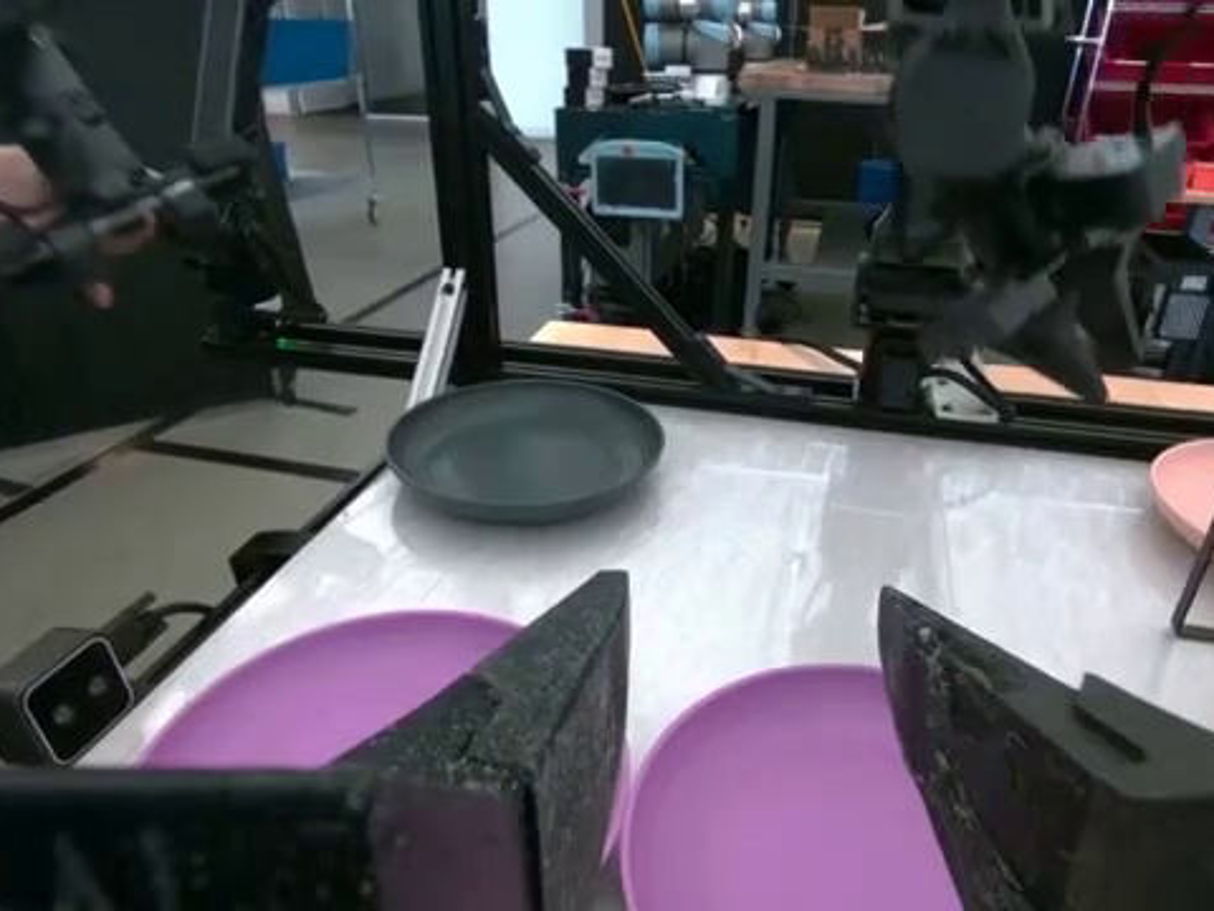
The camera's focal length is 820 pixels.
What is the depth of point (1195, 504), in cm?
54.8
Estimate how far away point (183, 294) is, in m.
2.471
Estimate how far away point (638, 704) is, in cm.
39.5
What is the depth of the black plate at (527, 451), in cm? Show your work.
Actual size ~ 19.1 cm
Edge pixels: (388, 451), (661, 451)
Size in the image = 661 - 388 = 273 px
Distance = focal length * actual size / size in the image = 820 * 19.1 / 273 = 57.4 cm
